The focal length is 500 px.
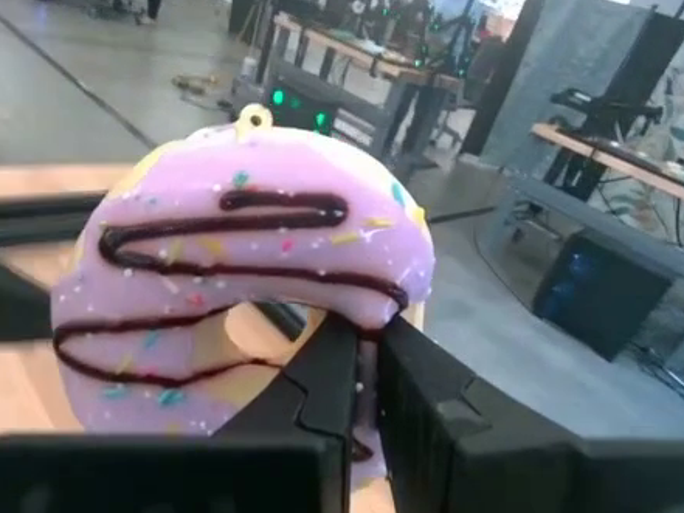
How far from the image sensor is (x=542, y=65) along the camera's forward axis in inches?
170.62

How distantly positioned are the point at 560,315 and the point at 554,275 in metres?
0.20

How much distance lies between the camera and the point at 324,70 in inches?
149.48

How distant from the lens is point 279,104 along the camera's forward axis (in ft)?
11.18

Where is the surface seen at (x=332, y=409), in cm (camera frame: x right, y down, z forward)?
(-0.1, 2.0, 6.5)

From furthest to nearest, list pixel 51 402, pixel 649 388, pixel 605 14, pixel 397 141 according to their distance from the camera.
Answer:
pixel 605 14
pixel 397 141
pixel 649 388
pixel 51 402

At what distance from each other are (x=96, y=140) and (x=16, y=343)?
2936mm

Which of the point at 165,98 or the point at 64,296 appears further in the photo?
the point at 165,98

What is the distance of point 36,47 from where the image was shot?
11.966ft

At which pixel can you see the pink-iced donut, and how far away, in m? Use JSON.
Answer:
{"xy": [245, 285], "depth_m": 0.096}

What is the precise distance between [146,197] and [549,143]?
3.15 metres

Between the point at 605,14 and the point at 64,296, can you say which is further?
the point at 605,14

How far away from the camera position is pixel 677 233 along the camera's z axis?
3.34 meters

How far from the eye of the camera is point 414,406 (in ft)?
0.24

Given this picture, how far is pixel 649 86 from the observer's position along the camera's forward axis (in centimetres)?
415.7

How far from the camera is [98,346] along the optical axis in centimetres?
9.6

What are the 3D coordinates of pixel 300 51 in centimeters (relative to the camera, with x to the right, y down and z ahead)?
(-32.2, -153.1, 375.1)

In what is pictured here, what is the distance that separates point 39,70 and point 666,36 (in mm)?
4628
